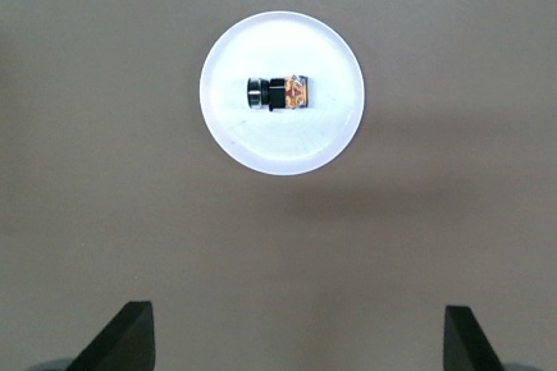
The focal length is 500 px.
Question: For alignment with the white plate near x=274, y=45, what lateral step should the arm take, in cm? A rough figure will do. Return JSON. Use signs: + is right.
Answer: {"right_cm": -5}

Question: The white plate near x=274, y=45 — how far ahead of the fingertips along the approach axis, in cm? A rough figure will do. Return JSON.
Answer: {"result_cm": 41}

